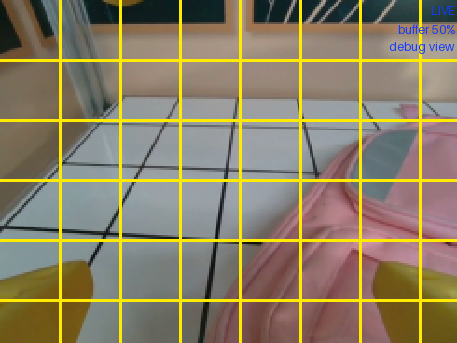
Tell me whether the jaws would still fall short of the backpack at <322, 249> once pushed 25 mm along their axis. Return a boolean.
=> true
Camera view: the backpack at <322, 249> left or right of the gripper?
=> right
